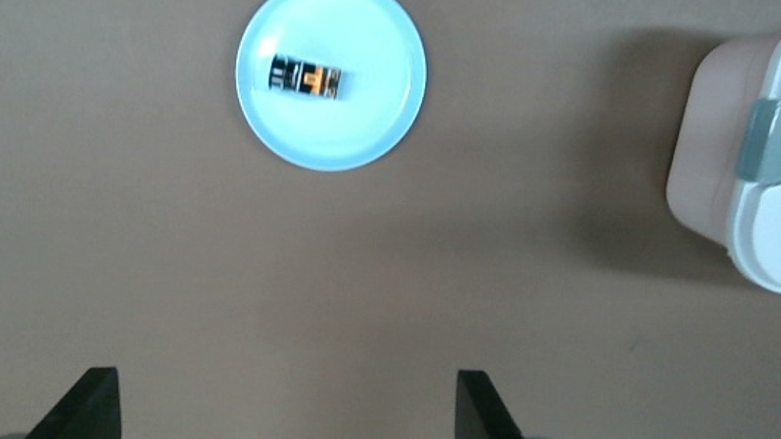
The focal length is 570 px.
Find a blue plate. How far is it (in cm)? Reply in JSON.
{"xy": [337, 22], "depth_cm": 56.1}
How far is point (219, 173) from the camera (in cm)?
59.6
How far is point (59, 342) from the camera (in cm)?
62.9
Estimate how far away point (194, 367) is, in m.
0.636
